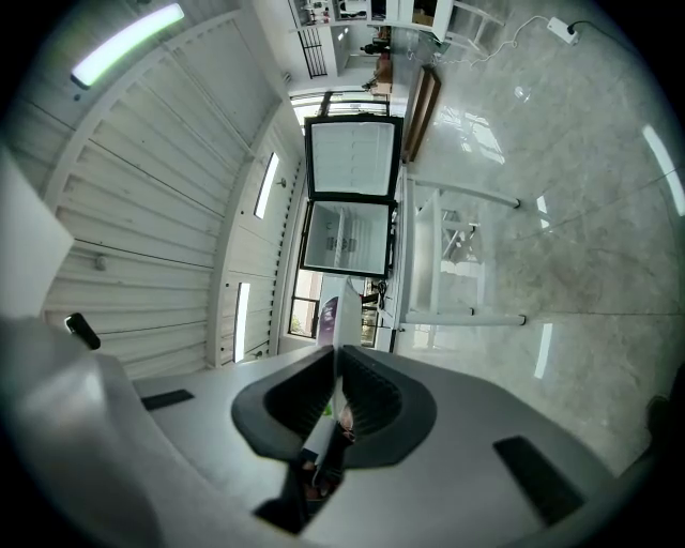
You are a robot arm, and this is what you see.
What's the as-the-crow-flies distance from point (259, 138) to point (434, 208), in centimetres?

Best guess: 294.0 centimetres.

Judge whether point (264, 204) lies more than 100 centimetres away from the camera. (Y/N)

Y

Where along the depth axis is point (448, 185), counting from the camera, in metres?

Close to 0.686 metres.

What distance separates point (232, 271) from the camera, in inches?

Looks like 88.2 inches.

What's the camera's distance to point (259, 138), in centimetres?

Depth: 208.2 centimetres.

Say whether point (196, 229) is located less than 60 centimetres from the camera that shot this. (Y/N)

N

